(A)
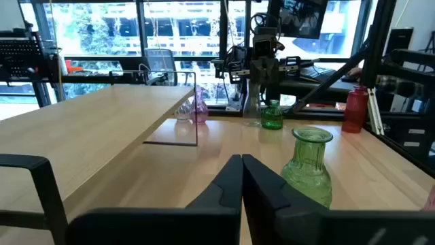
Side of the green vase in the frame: right.
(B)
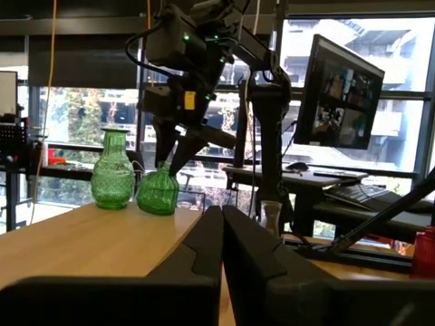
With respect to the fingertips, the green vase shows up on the left side of the frame.
